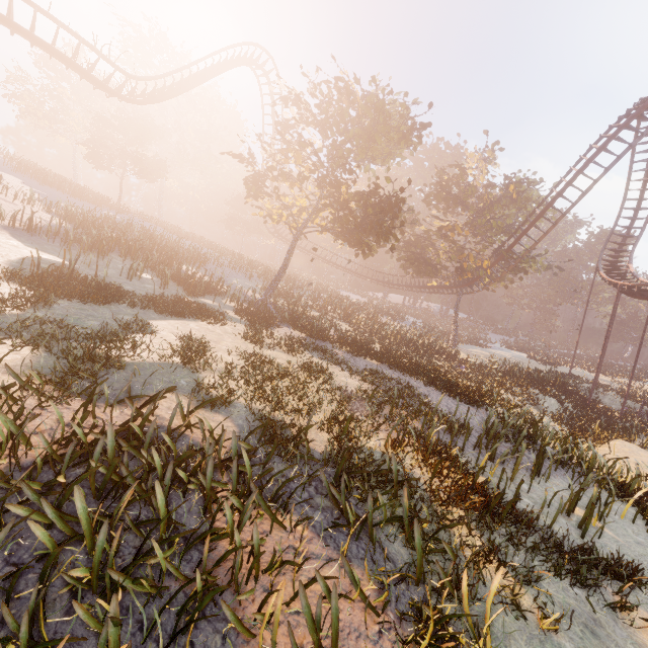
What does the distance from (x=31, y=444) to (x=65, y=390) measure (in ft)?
4.71

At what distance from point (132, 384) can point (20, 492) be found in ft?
11.2

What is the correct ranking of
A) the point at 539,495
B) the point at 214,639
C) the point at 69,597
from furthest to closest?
1. the point at 539,495
2. the point at 214,639
3. the point at 69,597

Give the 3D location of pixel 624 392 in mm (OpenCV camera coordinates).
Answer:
(26972, 6140, 29109)

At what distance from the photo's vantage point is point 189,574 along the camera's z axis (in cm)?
358

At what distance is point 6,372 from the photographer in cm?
604

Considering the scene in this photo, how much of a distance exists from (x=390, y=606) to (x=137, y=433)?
4.34 meters

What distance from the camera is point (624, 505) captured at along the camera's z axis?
8.95 meters

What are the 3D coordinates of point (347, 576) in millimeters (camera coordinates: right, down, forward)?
(307, 3256, 4176)

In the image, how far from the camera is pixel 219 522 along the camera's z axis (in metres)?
4.37

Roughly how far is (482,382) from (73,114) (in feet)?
186

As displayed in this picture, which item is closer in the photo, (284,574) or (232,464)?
(284,574)

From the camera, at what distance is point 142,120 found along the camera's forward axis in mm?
37781

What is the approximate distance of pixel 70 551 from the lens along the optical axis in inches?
134

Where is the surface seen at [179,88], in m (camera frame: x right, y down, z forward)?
(-10.81, -17.64, 24.28)

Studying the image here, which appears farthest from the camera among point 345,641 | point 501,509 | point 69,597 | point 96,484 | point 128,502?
point 501,509

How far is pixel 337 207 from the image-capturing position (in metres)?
19.0

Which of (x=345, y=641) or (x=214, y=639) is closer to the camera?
(x=214, y=639)

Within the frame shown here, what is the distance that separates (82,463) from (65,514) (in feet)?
3.25

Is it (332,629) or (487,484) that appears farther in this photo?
(487,484)

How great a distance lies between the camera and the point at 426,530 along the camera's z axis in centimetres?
557

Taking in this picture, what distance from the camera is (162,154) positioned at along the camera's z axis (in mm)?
51594

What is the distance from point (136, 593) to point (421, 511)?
470cm
